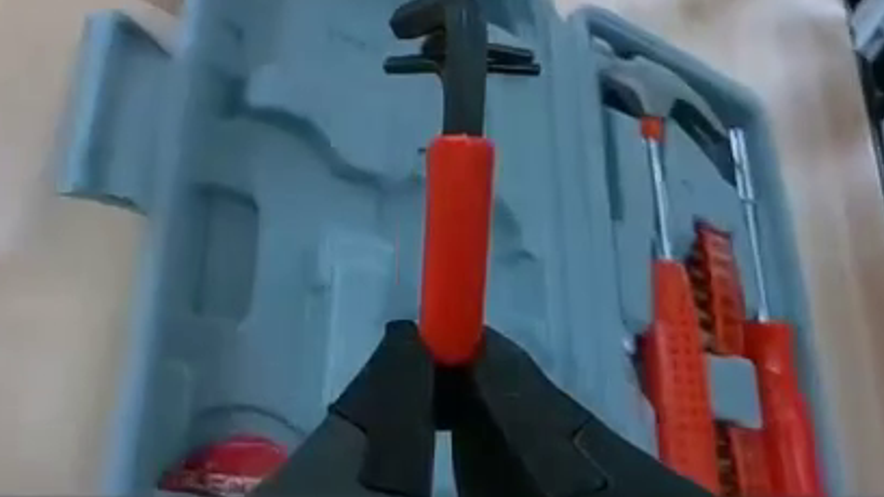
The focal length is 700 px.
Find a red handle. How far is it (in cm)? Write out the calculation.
Pixel: (459, 152)
Endpoints: (451, 364), (461, 135)
Apparent span = √((461 - 451)² + (364 - 135)²) = 229 px
Real span ≈ 3.0 cm
Depth = focal length · real span / apparent span = 700 · 3.0 / 229 = 9.2 cm
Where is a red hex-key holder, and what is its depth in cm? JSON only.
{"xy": [439, 18], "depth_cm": 10.6}
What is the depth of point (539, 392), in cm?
7.9
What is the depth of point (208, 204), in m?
0.17
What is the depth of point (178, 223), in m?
0.16
